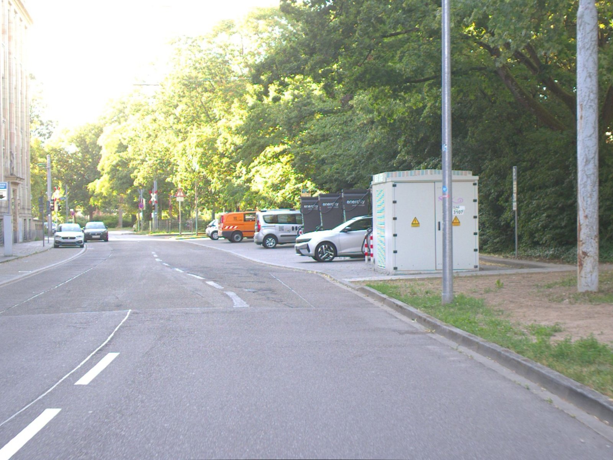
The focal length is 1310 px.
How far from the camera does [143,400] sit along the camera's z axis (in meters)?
10.8

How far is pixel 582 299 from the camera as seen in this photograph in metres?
20.3

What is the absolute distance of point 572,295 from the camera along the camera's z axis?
20834mm

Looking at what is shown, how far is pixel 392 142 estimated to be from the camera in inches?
2196

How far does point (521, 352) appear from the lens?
13519mm

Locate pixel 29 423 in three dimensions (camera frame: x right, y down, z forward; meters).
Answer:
(-2.03, 1.40, 9.58)

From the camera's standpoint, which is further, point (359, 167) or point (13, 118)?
point (13, 118)

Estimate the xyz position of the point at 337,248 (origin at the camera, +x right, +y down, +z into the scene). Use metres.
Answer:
(1.00, 0.61, 42.51)

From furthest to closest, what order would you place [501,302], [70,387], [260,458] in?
[501,302] → [70,387] → [260,458]

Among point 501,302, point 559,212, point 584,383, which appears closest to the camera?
point 584,383

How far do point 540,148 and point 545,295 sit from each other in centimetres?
1802

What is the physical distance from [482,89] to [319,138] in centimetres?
2559

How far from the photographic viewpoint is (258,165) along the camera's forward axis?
78465 millimetres

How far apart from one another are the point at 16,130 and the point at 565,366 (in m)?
67.4

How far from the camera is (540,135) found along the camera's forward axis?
3756cm

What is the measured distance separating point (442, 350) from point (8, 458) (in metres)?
7.66

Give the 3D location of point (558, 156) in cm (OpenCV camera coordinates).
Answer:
(721, -208, 3769)

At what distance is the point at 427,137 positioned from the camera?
45303 millimetres

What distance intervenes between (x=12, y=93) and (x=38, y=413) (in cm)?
6785

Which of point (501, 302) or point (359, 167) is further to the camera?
point (359, 167)

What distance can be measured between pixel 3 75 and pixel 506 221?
129 ft

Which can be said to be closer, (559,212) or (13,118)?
(559,212)

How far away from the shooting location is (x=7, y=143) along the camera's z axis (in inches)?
2857
